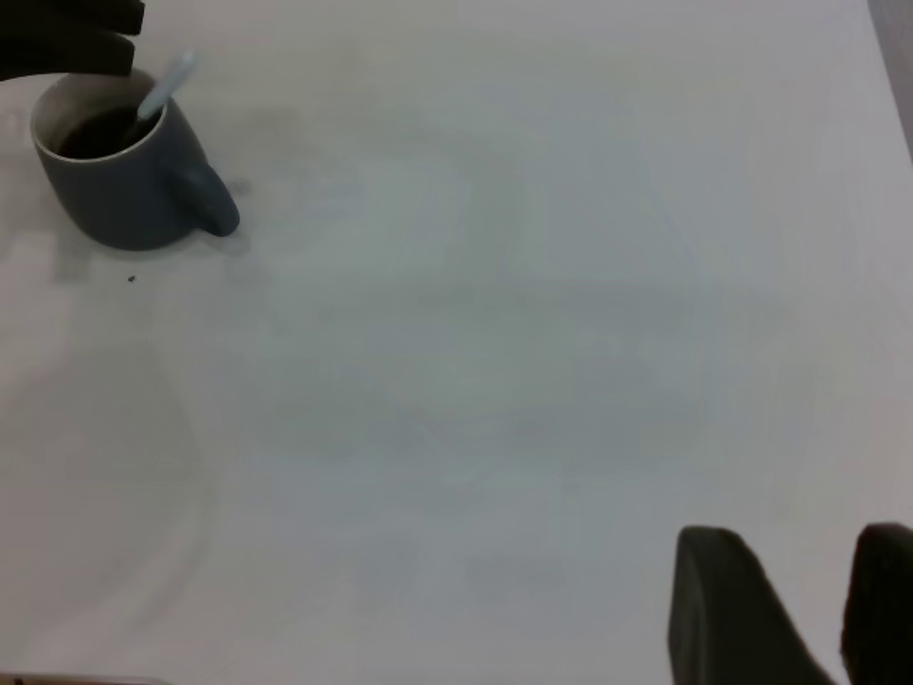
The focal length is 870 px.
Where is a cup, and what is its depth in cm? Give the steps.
Location: (137, 199)
Edges: (63, 204), (191, 129)
Size in pixels = √((191 − 63)² + (204 − 129)²) = 148 px
Actual size ≈ 9.2 cm
Distance from the camera = focal length × actual size / size in pixels = 870 × 9.2 / 148 = 54.1 cm
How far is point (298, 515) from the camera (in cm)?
49.0
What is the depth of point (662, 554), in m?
0.479
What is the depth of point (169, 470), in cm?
50.3
